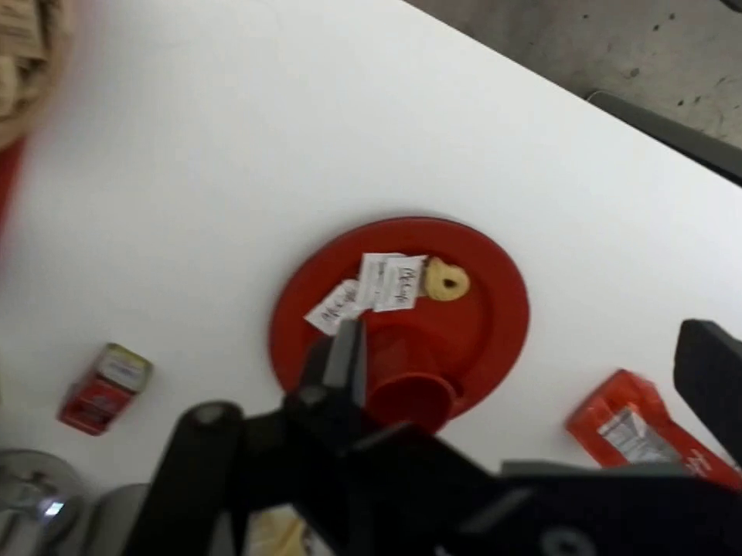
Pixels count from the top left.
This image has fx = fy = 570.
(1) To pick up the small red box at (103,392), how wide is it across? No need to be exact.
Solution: 5 centimeters
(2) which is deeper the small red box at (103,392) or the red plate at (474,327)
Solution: The red plate
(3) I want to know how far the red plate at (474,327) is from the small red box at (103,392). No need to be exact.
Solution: 36 centimeters
